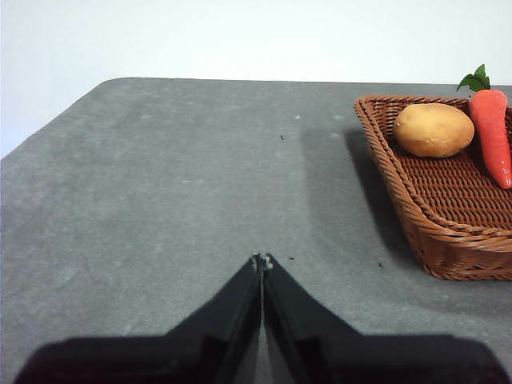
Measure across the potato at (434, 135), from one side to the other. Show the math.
Actual span: about 6.1 cm
Opposite edges: (434, 103), (434, 157)
Apparent span = 157 - 103 = 54 px
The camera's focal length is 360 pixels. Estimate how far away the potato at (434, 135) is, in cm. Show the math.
Depth = focal length * actual span / apparent span = 360 * 6.1 / 54 = 40.7 cm
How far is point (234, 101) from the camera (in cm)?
61.6
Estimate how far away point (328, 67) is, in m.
0.70
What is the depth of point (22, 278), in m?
0.27
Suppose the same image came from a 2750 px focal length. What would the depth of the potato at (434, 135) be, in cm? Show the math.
Depth = focal length * actual span / apparent span = 2750 * 6.1 / 54 = 310.6 cm
